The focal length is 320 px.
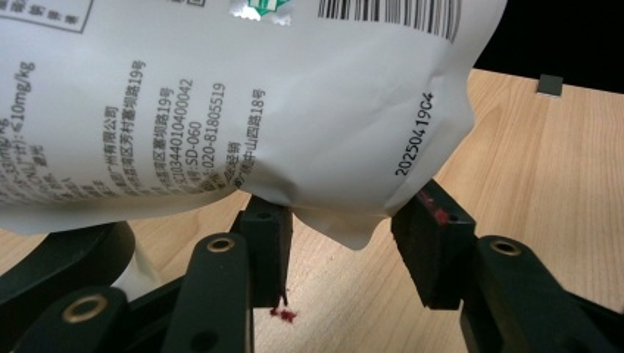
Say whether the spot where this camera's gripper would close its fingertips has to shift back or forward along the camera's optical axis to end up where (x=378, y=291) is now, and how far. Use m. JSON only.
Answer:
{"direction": "forward", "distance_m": 0.044}

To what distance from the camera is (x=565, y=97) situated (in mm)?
303

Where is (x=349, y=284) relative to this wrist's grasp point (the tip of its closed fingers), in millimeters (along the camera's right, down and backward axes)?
(9, 47, -48)

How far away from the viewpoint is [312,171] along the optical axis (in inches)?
2.72

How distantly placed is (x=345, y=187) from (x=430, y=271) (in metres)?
0.03

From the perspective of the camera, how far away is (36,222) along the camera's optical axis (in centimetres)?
8.3

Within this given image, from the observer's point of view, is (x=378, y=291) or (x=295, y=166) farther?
(x=378, y=291)

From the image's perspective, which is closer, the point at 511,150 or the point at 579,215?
the point at 579,215

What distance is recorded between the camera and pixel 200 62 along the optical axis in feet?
0.24

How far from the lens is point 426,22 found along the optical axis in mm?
62

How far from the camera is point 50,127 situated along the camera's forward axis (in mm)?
66

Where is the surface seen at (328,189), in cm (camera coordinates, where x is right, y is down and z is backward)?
(0.4, 0.3, -7.2)

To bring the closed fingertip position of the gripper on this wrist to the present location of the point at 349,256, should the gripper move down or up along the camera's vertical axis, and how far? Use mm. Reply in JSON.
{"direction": "down", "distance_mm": 36}

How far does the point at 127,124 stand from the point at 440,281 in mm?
79

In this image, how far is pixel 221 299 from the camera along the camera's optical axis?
5.3cm

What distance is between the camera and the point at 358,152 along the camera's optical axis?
68mm

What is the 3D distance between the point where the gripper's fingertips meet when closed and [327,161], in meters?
0.05

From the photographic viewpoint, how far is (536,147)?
245mm

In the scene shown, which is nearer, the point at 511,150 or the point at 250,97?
the point at 250,97

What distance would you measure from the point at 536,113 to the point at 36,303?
34.6 centimetres

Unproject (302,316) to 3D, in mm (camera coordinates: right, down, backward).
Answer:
(-5, 66, -150)

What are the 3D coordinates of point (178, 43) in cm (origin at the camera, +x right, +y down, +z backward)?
(-3.0, -3.0, -7.1)

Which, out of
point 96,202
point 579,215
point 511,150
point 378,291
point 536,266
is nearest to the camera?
point 536,266

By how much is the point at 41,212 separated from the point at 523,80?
0.40 metres

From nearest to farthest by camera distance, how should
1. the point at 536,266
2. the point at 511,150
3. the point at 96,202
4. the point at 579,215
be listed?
1. the point at 536,266
2. the point at 96,202
3. the point at 579,215
4. the point at 511,150

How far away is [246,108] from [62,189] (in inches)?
1.96

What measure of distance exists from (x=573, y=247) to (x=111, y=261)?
8.57 inches
